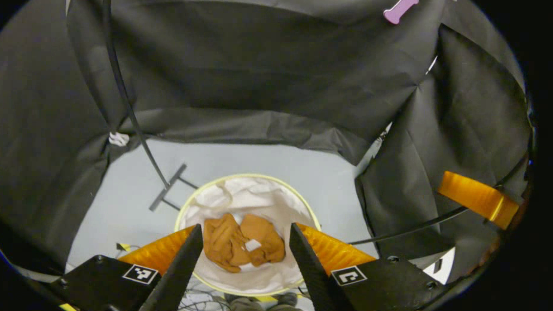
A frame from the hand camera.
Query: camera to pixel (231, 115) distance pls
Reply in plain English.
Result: The camera sees pixel (231, 115) at a depth of 91.0 cm.
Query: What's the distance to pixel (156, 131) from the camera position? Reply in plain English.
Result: The camera is separated from pixel (156, 131) by 95.3 cm.
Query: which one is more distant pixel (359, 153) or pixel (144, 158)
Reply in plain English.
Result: In terms of distance to the camera, between pixel (359, 153) and pixel (144, 158) the larger belongs to pixel (359, 153).
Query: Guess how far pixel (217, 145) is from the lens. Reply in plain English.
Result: Measured from the camera, pixel (217, 145) is 112.7 cm away.
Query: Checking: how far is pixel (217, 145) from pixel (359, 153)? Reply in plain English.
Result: The vector from pixel (217, 145) to pixel (359, 153) has a length of 91.0 cm.
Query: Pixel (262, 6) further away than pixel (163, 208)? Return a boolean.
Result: False
